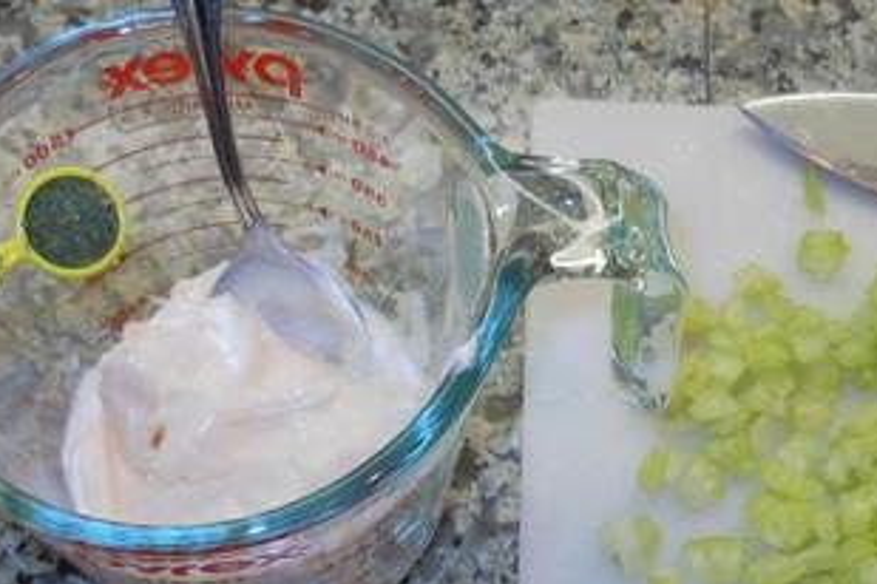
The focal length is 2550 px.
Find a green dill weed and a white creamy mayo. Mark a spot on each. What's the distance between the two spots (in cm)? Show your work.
Green dill weed: pixel (72, 222), depth: about 66.1 cm
White creamy mayo: pixel (225, 415), depth: about 63.4 cm
Gap across the image: about 6.6 cm
Depth gap = 66.1 - 63.4 = 2.7 cm
Distance = sqrt(gap across the image^2 + depth gap^2) = sqrt(6.6^2 + 2.7^2) = 7.1 cm
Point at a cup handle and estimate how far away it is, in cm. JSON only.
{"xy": [608, 248], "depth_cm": 62.6}
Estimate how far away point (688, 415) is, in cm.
72.1
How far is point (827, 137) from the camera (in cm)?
74.7
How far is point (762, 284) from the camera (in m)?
0.733
